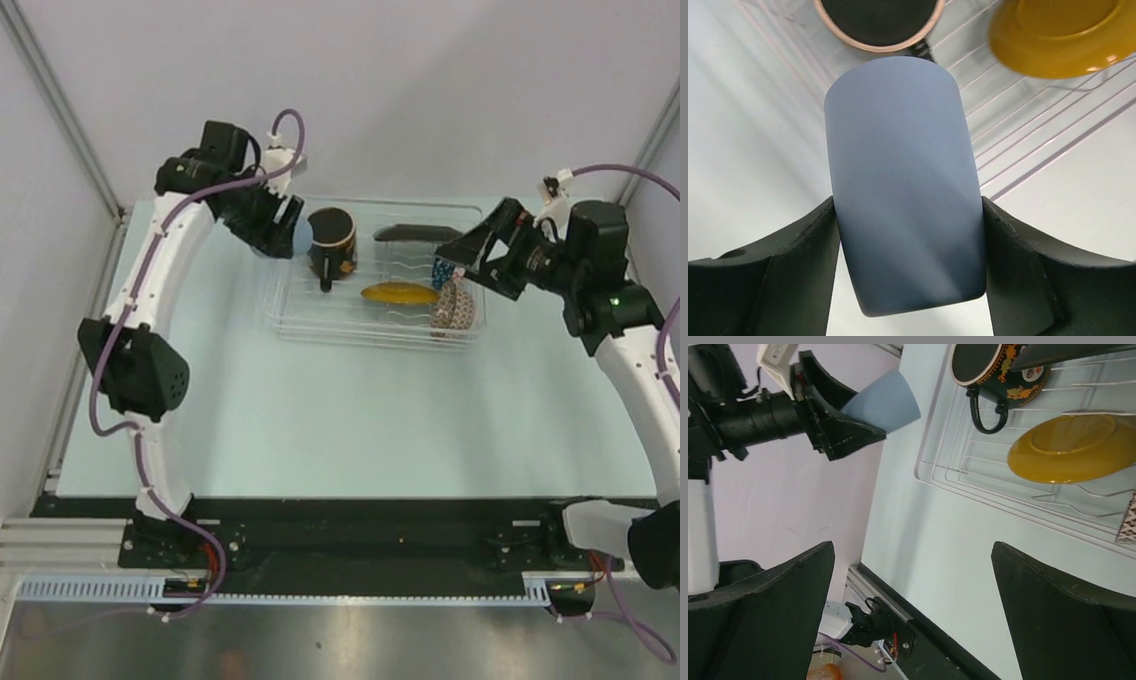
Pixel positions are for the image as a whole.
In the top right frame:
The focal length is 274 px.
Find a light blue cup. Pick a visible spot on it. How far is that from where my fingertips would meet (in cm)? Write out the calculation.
Where the fingertips would meet: at (910, 203), depth ≈ 14.9 cm
Light blue cup: at (901, 182), depth ≈ 10.8 cm
Forward = object depth − fingertip depth = 10.8 − 14.9 = -4.1 cm
Right of the fingertips ≈ -0.3 cm
Down from the fingertips ≈ -1.3 cm
Total distance = √(forward² + right² + down²) = √((-4.1)² + (-0.3)² + (-1.3)²) = 4.3 cm
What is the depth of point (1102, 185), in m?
0.39
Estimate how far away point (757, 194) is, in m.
0.36
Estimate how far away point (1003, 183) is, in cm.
37.7
